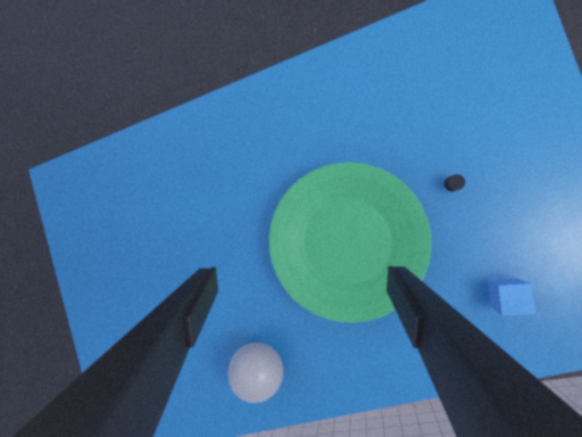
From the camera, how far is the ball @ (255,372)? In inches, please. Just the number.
12.6
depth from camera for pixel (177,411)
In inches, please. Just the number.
15.6
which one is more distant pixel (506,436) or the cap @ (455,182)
cap @ (455,182)
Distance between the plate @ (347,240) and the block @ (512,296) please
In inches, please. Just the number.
6.1
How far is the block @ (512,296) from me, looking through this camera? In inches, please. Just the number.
11.8
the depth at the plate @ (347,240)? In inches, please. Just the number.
13.8
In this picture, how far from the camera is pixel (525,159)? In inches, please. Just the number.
12.6
